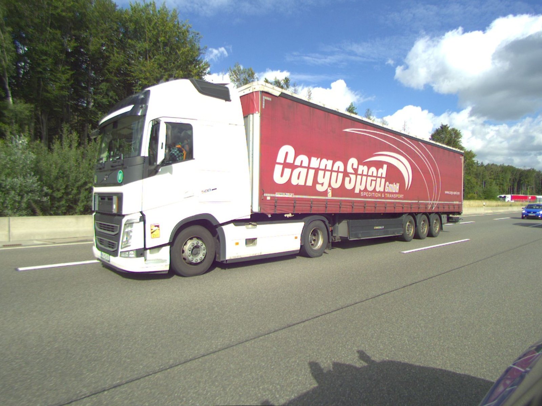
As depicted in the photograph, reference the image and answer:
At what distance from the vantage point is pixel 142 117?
253 inches

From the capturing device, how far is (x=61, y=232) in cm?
1145

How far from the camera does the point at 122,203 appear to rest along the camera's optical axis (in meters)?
7.03

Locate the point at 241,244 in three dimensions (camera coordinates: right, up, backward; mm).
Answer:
(-634, -852, -7160)

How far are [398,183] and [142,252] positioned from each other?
9253 mm

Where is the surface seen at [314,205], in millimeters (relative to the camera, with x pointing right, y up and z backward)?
(1133, -70, -8843)

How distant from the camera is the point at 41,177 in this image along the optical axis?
968 inches

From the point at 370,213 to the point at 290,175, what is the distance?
505cm

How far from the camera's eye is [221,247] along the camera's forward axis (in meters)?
6.86

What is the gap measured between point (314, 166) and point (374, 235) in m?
3.71

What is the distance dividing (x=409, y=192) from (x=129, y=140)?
990 centimetres

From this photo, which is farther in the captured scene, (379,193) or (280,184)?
(379,193)

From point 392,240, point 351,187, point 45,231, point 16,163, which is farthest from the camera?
point 16,163

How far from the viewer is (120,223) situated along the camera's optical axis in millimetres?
7228

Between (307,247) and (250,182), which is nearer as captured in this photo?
(250,182)

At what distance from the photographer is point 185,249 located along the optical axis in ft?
20.9

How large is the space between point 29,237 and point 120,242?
19.4 ft

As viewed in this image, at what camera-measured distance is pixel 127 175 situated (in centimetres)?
684

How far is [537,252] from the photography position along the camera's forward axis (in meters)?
10.5

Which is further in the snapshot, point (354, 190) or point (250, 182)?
point (354, 190)

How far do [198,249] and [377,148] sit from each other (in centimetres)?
721

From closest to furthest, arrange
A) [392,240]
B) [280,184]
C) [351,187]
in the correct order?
[280,184]
[351,187]
[392,240]

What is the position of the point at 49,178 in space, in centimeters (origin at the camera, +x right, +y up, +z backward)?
(-1669, 175, -2443)
